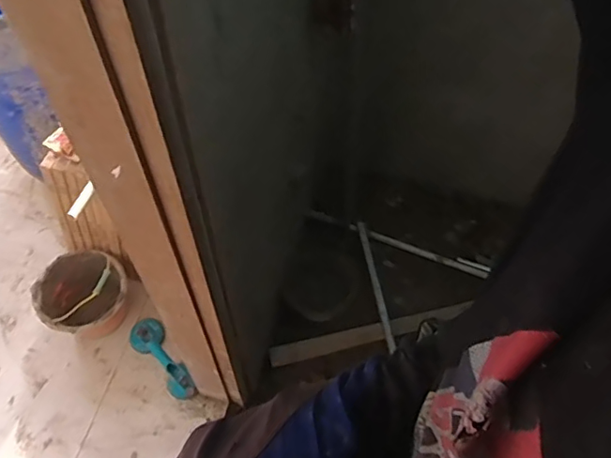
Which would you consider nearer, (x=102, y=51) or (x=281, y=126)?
(x=102, y=51)

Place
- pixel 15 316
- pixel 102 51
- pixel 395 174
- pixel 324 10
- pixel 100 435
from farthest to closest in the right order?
pixel 395 174, pixel 15 316, pixel 100 435, pixel 324 10, pixel 102 51

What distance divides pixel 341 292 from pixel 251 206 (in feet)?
1.541

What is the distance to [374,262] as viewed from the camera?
6.916 ft

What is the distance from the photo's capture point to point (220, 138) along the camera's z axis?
181.0cm

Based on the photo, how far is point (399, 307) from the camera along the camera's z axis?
2.027 meters

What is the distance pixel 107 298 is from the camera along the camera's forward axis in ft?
5.825

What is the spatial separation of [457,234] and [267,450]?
1.896m

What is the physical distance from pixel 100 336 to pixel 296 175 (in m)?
0.897

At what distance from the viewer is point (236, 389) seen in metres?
1.634

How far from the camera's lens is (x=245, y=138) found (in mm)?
1875

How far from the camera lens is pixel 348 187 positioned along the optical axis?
86.19 inches

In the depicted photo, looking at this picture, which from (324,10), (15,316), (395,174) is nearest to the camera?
(324,10)

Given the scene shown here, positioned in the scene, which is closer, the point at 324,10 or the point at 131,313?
the point at 324,10

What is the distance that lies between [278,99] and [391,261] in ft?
2.548

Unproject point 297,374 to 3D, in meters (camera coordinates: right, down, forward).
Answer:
(-0.026, 0.505, 1.859)

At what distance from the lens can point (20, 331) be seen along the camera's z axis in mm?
1859

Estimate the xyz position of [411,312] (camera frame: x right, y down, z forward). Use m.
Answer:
(0.402, 0.318, 2.023)

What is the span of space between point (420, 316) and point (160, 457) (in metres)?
1.027

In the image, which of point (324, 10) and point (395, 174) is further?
point (395, 174)

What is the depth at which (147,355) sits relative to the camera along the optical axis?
1848mm

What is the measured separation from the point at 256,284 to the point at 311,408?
1366 millimetres

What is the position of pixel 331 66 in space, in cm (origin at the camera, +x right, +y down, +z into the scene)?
(9.1, -56.6, 185.4)
